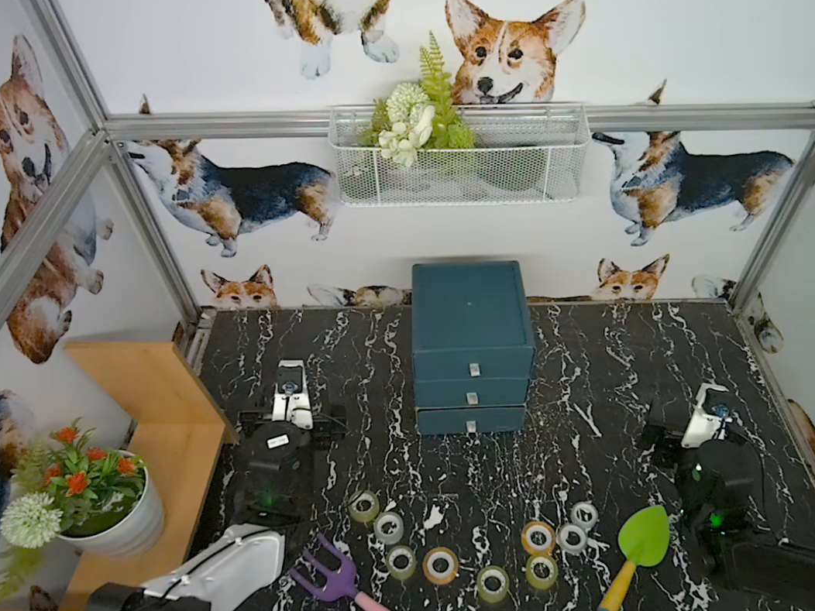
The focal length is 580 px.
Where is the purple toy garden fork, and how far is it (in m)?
(339, 583), 0.867 m
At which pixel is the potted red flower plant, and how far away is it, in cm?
(107, 504), 76.7 cm
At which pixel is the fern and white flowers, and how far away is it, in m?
(410, 118), 0.806 m
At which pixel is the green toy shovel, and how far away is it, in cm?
(644, 540), 91.4 cm
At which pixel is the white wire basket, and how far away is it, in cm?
(520, 155), 86.2 cm
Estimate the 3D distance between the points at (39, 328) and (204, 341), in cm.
42.1
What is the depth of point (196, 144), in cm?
98.2
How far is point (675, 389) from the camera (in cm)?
109.9
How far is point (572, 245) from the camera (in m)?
1.17
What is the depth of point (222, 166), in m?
1.02
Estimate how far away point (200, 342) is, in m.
1.22
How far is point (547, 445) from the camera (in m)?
1.02
